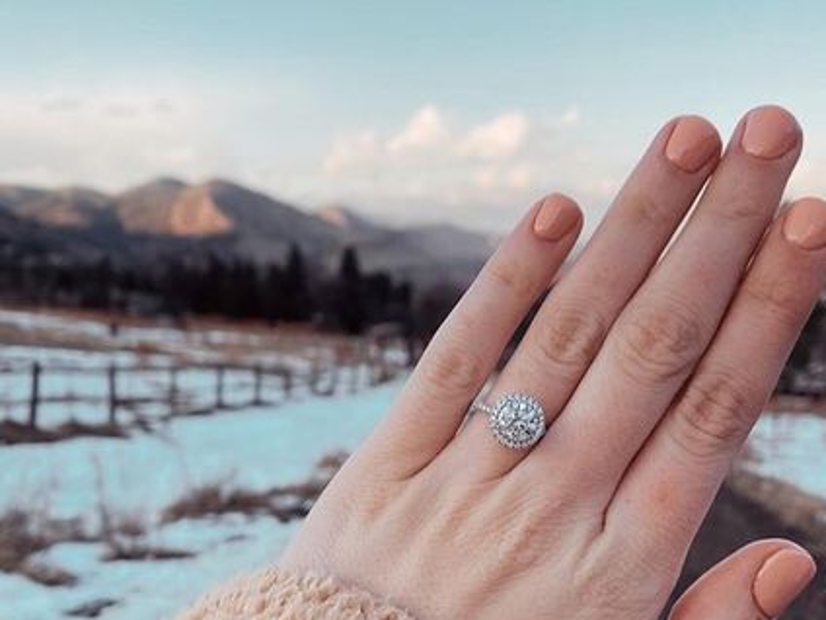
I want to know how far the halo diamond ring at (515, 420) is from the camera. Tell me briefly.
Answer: Somewhere near 27.6 cm.
